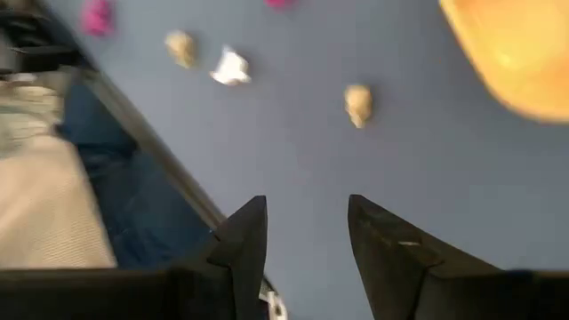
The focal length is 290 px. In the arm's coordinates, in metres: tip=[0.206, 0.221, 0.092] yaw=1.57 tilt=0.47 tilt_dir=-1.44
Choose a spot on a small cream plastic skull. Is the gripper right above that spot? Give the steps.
Small cream plastic skull: pixel (358, 93)
Spot straight below the gripper: (366, 135)
Error right in the image ≈ -0.006 m
Error up in the image ≈ 0.027 m
Image right, in the arm's axes = (cos(yaw), sin(yaw)) = (cos(1.57), sin(1.57)) = (0.001, 1.000)
Image up, in the arm's axes = (-sin(yaw), cos(yaw)) = (-1.000, 0.001)
Move = error right × image right + error up × image up = -0.006 × (0.001, 1.000) + 0.027 × (-1.000, 0.001) = (-0.027, -0.006) m
Target = tip + move = (0.206, 0.221) + (-0.027, -0.006) = (0.179, 0.215) m
Distance to move = √((-0.027)² + (-0.006)²) = 0.028 m
Lined up (within 0.02 m)? 0.028 ≥ 0.02, so no
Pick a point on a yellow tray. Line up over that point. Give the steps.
Yellow tray: pixel (512, 31)
Spot straight below the gripper: (366, 135)
Error right in the image ≈ 0.062 m
Error up in the image ≈ 0.062 m
Image right, in the arm's axes = (cos(yaw), sin(yaw)) = (cos(1.57), sin(1.57)) = (0.001, 1.000)
Image up, in the arm's axes = (-sin(yaw), cos(yaw)) = (-1.000, 0.001)
Move = error right × image right + error up × image up = 0.062 × (0.001, 1.000) + 0.062 × (-1.000, 0.001) = (-0.062, 0.062) m
Target = tip + move = (0.206, 0.221) + (-0.062, 0.062) = (0.144, 0.283) m
Distance to move = √((-0.062)² + 0.062²) = 0.088 m
Lined up to begin with (within 0.02 m)? 0.088 ≥ 0.02, so no
